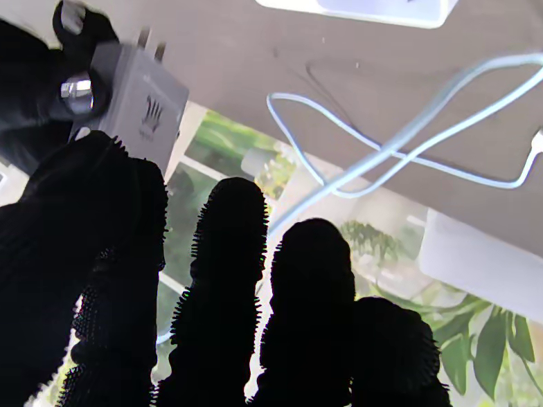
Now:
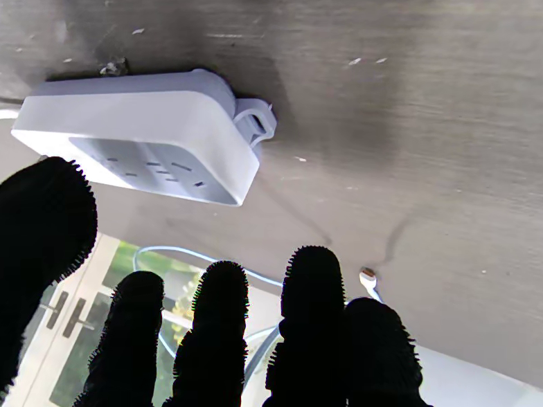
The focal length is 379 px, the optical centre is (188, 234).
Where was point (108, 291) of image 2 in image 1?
[188, 163]
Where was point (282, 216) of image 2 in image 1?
[434, 64]
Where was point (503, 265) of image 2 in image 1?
out of view
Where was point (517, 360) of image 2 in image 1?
out of view
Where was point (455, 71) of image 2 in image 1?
out of view
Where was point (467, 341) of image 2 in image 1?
out of view
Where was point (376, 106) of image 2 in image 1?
out of view
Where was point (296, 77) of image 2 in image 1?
out of view
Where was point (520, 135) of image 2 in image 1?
out of view
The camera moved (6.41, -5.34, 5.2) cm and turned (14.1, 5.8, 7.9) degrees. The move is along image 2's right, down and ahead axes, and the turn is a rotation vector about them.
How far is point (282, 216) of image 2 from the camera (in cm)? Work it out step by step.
In image 1: (434, 64)
Lens distortion: small
Corrected for the turn = (434, 64) rotated by (-14.1, -5.8, -7.9) degrees = (350, 147)
Shift in y = 147 - 216 = -69 px
Pixels from centre = 147 - 234 = -87 px
Depth = (focal length · move down - pixels from centre · move ahead) / shift = (379 · (-5.34) - (-87) · 5.2) / (-69) = (-2023.86 - (-452.4)) / (-69) = -1571.46 / (-69) = 22.8 cm
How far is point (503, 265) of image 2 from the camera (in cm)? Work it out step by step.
In image 1: out of view, so can't triangulate
Depth by eye ≈ 16.7 cm
